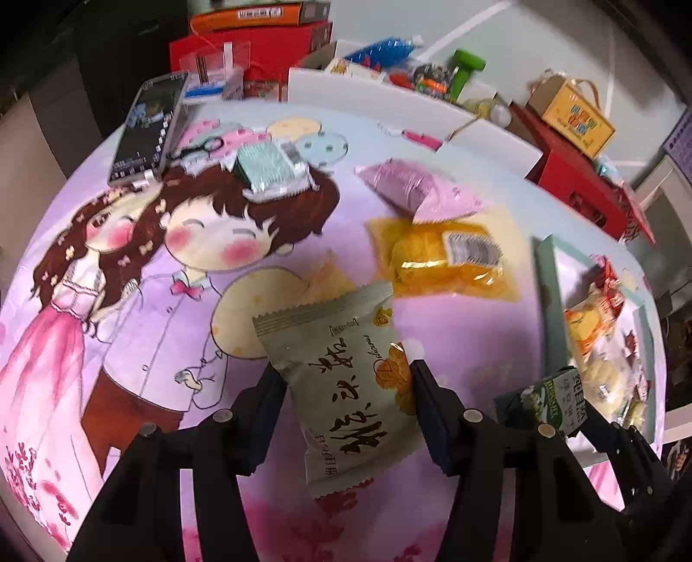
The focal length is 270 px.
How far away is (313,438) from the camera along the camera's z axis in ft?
0.304

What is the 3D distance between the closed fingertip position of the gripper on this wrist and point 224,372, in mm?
74

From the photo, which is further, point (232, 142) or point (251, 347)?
point (232, 142)

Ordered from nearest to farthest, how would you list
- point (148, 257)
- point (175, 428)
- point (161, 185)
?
point (175, 428), point (148, 257), point (161, 185)

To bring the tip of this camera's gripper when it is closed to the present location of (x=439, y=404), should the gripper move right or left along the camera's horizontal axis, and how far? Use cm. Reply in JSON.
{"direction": "right", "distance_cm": 3.3}

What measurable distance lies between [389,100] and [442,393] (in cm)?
36.7

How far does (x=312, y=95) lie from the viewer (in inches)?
11.77

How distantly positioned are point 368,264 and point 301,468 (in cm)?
14.2

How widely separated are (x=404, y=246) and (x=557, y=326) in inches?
6.39

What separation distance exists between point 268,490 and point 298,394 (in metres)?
0.080

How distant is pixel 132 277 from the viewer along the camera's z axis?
15.3 centimetres

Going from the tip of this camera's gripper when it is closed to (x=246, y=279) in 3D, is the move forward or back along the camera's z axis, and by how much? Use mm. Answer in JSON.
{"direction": "forward", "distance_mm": 38}

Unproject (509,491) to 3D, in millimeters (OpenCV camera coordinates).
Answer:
(125, 147, 132)

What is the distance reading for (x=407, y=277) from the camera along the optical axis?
161 millimetres

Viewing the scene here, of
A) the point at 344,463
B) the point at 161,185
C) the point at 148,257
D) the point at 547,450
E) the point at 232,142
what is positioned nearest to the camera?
the point at 547,450

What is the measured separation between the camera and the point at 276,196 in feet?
0.650

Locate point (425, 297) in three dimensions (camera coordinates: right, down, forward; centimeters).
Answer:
(5.9, 0.0, 18.7)

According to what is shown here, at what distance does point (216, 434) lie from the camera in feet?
0.214

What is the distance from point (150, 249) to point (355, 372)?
0.178m

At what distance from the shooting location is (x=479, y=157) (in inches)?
11.64

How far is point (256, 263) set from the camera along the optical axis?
6.83 inches

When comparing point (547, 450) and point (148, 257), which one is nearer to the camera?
point (547, 450)

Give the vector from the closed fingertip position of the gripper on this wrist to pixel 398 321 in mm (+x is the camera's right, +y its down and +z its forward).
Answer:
(36, -19, 45)

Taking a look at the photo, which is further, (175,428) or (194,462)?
(175,428)

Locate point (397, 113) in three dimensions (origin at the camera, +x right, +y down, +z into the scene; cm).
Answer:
(7.4, -25.8, 30.3)

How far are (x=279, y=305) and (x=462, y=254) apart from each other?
120mm

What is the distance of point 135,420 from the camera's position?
0.388 feet
